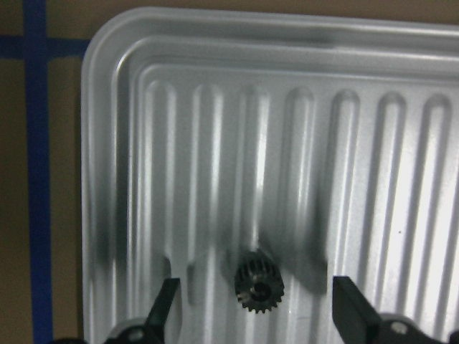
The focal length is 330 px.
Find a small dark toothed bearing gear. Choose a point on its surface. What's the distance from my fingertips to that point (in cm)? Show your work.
Where the fingertips would meet: at (255, 292), depth ≈ 16.0 cm
Small dark toothed bearing gear: at (259, 284), depth ≈ 14.8 cm
Forward = object depth − fingertip depth = 14.8 − 16.0 = -1.2 cm
Right of the fingertips ≈ 0.1 cm
Down from the fingertips ≈ -0.7 cm
Total distance = √(forward² + right² + down²) = √((-1.2)² + 0.1² + (-0.7)²) = 1.4 cm
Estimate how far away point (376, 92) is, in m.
0.146
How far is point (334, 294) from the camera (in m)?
0.146
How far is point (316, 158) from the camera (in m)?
0.150
